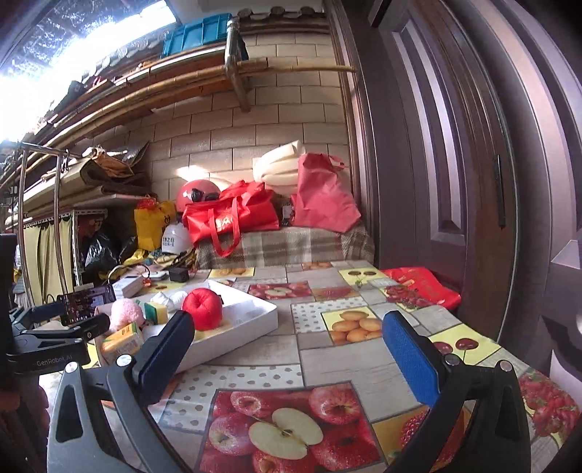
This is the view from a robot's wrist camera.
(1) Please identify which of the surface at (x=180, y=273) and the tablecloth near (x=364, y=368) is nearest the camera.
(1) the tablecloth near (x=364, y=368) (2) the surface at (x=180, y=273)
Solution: 1
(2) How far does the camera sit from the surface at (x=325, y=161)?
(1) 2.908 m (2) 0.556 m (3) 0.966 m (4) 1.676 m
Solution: 3
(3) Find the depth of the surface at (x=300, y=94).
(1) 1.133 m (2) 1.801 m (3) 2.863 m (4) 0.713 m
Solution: 1
